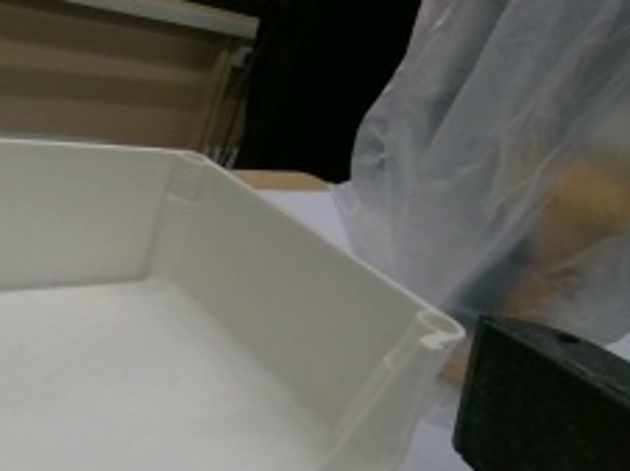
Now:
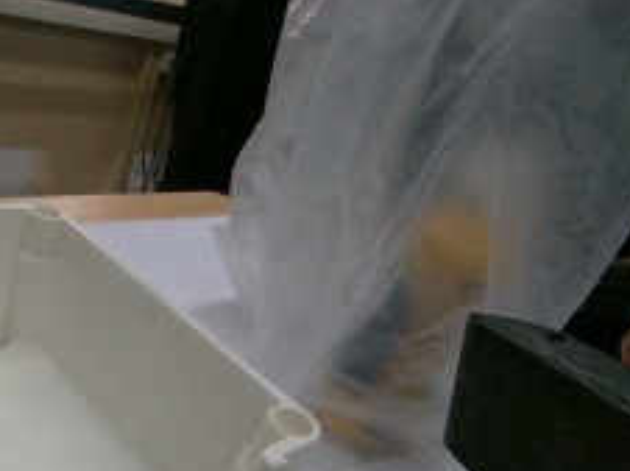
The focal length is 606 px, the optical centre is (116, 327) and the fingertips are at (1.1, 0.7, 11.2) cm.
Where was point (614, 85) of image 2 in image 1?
out of view
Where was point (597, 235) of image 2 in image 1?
out of view
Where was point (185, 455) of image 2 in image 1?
[323, 365]
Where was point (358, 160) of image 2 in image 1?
[526, 96]
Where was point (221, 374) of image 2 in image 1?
[368, 289]
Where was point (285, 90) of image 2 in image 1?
[433, 45]
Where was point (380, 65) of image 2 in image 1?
[564, 7]
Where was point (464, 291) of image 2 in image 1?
[609, 224]
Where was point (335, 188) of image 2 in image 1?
[498, 124]
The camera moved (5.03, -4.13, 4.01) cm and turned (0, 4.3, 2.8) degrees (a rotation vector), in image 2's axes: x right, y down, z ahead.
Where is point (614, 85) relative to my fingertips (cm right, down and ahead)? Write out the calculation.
Match in image 1: out of view, so can't triangulate
Depth ≈ 17.3 cm
Right of the camera ≈ 14.4 cm
Down from the camera ≈ -7.0 cm
From the fingertips = (right, down, depth) - fingertips = (14.4, -7.0, 17.3) - (1.1, 0.7, 11.2) = (13.3, -7.7, 6.1) cm
Between the fingers? no
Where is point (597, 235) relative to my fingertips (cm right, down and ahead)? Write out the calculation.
Match in image 1: out of view, so can't triangulate
Depth ≈ 19.0 cm
Right of the camera ≈ 15.3 cm
Down from the camera ≈ -2.9 cm
From the fingertips = (right, down, depth) - fingertips = (15.3, -2.9, 19.0) - (1.1, 0.7, 11.2) = (14.2, -3.6, 7.8) cm
Between the fingers? no
